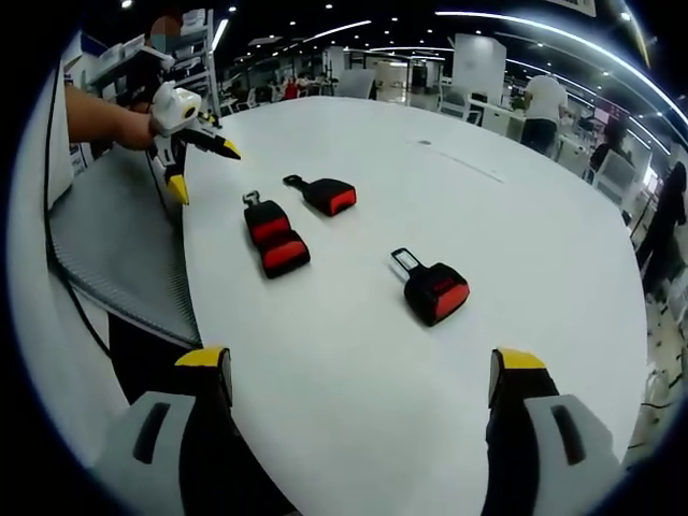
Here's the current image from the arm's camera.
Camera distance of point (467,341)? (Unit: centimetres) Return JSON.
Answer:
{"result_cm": 19.0}
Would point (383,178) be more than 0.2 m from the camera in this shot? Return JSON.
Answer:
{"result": true}
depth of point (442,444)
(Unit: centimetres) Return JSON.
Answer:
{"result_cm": 12.3}
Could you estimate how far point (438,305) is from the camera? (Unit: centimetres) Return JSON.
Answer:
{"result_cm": 19.6}
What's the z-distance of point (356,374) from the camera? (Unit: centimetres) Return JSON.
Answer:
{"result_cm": 17.3}
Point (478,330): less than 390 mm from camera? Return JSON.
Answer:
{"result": true}
